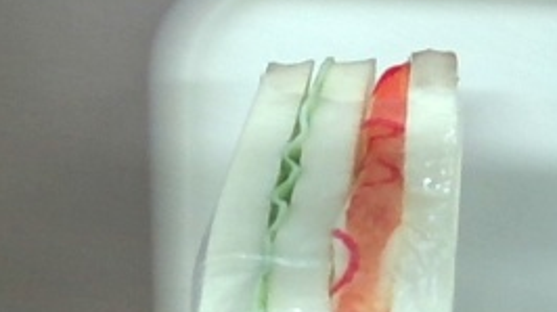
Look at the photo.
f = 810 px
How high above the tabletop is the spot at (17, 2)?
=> It's 0.0 centimeters up.
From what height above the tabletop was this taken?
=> The camera is at 26.1 centimeters.
